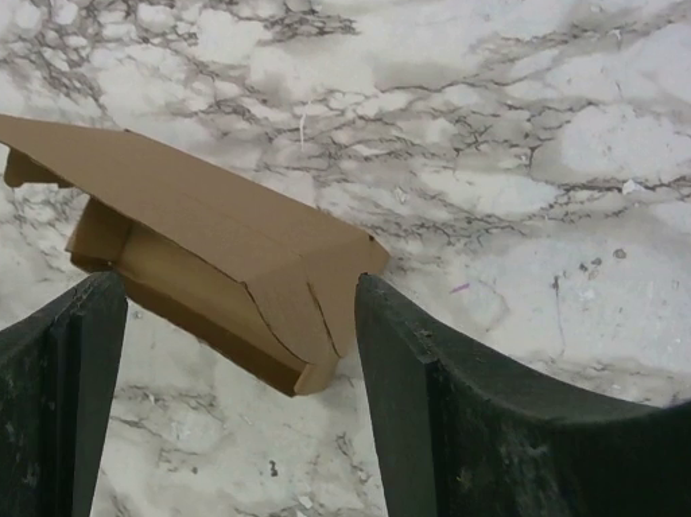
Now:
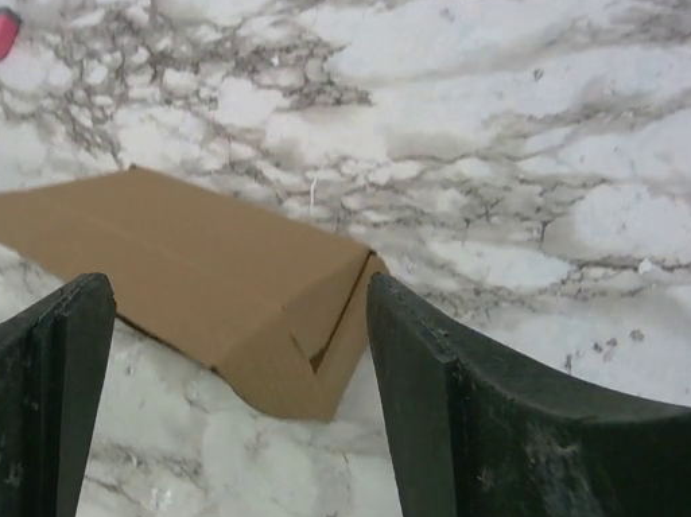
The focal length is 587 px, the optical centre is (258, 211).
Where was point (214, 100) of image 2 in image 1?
[193, 35]
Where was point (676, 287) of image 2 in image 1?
[658, 205]
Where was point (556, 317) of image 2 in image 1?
[545, 240]
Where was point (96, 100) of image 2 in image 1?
[69, 41]
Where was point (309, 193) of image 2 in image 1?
[298, 129]
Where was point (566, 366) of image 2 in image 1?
[554, 289]
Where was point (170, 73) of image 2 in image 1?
[144, 8]
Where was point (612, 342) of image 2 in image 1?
[596, 261]
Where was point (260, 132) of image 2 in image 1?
[244, 68]
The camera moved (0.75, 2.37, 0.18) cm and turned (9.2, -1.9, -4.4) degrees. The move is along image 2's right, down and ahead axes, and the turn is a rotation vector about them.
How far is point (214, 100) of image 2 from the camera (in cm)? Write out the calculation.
Same point in image 1: (193, 35)
Lens distortion: small
Without the rotation = (193, 35) rotated by (-9.2, 1.9, 4.4) degrees = (224, 131)
Parallax in y = 131 - 100 = 31 px
Pixels from centre = 131 - 211 = -80 px
Depth = (focal length · move down - pixels from centre · move ahead) / parallax = (587 · 2.37 - (-80) · 0.18) / 31 = (1391.19 - (-14.4)) / 31 = 1405.59 / 31 = 45.3 cm
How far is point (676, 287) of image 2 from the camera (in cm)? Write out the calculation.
Same point in image 1: (658, 205)
Lens distortion: small
Without the rotation = (658, 205) rotated by (-9.2, 1.9, 4.4) degrees = (689, 334)
Parallax in y = 334 - 287 = 47 px
Pixels from centre = 334 - 211 = 123 px
Depth = (focal length · move down - pixels from centre · move ahead) / parallax = (587 · 2.37 - 123 · 0.18) / 47 = (1391.19 - 22.14) / 47 = 1369.05 / 47 = 29.1 cm
